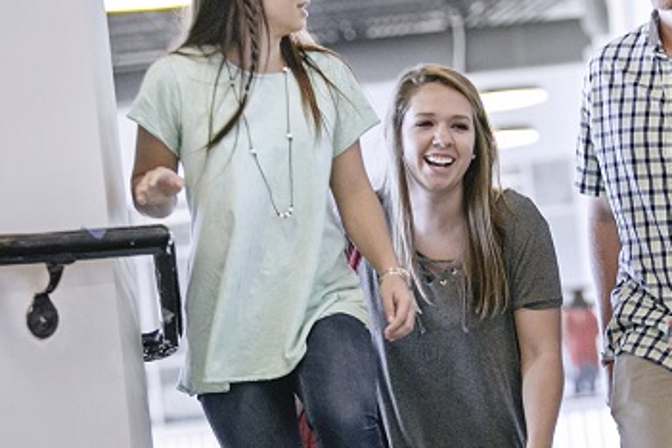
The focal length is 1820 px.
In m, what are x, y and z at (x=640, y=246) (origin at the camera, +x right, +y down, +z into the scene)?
(0.57, 0.04, 3.40)

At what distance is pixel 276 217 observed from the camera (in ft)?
11.0

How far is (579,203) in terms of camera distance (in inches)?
908

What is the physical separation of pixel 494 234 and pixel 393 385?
1.21ft

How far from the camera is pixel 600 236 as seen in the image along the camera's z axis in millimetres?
3595

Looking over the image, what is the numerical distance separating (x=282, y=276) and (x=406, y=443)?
51 cm

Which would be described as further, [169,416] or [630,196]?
[169,416]

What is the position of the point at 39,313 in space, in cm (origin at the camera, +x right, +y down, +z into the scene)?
(-52, 16, 320)

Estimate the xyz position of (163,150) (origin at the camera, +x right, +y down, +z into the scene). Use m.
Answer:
(-0.32, -0.14, 3.38)

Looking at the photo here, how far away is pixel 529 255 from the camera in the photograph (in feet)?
12.0

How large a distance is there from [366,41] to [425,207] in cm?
1691

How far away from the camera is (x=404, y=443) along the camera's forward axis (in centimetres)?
363

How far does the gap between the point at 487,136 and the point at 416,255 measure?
30cm

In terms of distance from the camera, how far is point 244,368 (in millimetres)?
3286

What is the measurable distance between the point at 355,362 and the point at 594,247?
0.60m

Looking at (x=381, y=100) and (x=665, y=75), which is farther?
(x=381, y=100)

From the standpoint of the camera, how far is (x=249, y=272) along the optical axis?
3.33 meters

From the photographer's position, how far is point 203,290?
3355 mm

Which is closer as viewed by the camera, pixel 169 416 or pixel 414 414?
pixel 414 414

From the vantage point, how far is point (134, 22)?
722 inches

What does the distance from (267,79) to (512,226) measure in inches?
24.8
